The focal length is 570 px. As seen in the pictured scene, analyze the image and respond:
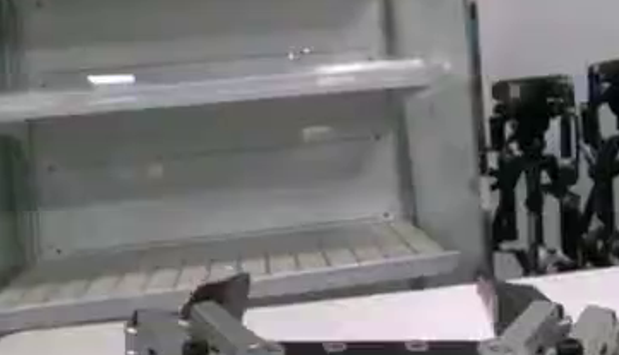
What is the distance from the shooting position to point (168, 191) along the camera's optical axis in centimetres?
138.9

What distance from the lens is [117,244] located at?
1.385 meters

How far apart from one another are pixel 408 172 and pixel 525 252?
0.323 meters

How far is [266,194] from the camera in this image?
1.420m

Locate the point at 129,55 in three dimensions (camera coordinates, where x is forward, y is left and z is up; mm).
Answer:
(1378, 436, 296)

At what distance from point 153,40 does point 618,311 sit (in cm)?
116.6

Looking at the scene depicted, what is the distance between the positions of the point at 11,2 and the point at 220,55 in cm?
49.7

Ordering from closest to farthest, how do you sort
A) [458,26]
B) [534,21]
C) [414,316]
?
[414,316] < [458,26] < [534,21]

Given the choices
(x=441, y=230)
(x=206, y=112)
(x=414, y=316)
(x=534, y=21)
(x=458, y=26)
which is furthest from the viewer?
(x=534, y=21)

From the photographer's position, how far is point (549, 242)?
1.197 m

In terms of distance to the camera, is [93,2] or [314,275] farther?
[93,2]

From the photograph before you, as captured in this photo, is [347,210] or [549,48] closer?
[347,210]

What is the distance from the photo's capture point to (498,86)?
4.466 ft

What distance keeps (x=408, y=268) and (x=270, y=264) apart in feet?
0.901

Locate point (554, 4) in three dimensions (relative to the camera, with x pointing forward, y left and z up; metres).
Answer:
(1.718, -0.769, 0.543)

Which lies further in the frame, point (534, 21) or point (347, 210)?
point (534, 21)

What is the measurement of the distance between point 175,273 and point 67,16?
687 mm

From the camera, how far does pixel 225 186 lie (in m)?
1.405

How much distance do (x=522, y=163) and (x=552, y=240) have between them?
181mm

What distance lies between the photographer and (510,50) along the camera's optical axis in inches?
67.18

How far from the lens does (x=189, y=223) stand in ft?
4.604

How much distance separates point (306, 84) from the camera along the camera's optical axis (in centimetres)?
105.1

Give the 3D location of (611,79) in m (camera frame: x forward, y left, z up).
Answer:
(1.257, -0.691, 0.224)
